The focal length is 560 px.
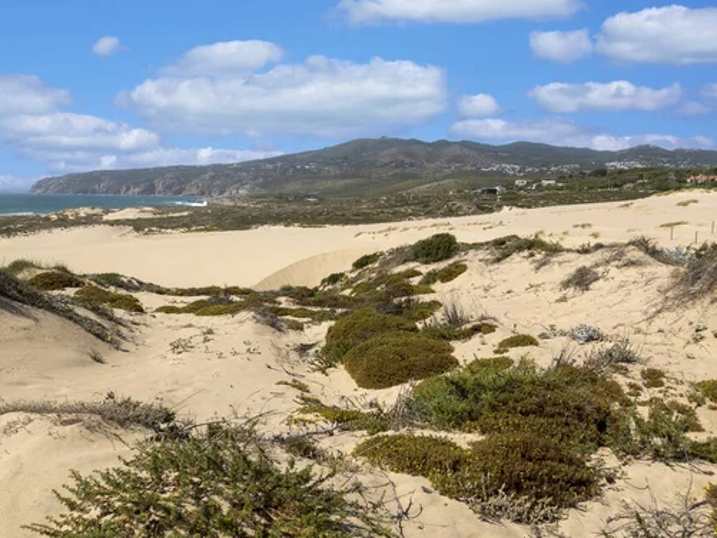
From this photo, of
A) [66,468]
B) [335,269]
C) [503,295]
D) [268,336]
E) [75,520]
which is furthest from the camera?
[335,269]

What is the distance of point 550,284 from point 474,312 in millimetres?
3017

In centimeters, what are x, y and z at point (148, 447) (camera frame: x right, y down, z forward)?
(-184, 156, 486)

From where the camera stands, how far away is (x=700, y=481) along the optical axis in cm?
521

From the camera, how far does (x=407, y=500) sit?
4.61 metres

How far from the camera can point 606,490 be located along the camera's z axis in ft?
16.6

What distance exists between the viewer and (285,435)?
5845 mm

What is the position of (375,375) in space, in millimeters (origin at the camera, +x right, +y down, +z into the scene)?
(291, 1822, 9580)

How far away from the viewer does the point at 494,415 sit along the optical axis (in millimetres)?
6233

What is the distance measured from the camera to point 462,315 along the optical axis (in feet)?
42.7

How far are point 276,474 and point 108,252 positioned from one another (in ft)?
119

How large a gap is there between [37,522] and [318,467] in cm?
222

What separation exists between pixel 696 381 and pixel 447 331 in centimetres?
466

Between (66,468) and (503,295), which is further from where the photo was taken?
(503,295)

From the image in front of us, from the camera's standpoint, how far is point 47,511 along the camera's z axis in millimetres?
3919

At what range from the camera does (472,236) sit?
29914 millimetres

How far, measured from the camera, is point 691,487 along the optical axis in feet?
16.8

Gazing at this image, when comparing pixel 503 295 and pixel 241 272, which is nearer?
pixel 503 295

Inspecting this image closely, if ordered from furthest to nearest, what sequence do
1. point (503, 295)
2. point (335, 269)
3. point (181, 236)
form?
1. point (181, 236)
2. point (335, 269)
3. point (503, 295)

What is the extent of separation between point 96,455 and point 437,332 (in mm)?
7978

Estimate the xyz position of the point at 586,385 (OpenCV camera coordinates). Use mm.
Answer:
(2869, 1474, 7140)

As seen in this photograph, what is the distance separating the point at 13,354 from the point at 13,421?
4952 millimetres

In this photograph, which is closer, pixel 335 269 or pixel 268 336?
pixel 268 336
